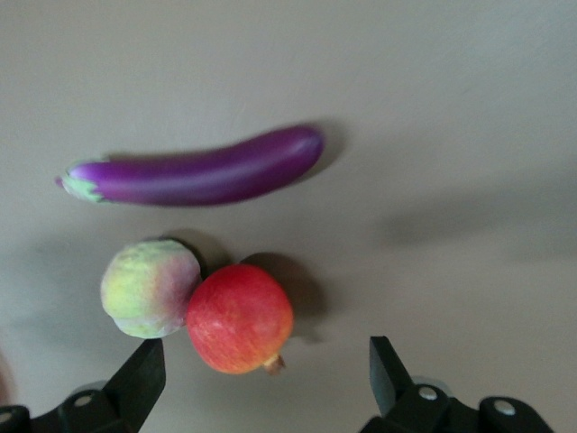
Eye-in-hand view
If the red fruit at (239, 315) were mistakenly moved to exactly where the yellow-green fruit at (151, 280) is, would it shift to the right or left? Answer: left
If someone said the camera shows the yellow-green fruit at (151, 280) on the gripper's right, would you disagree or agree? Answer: disagree
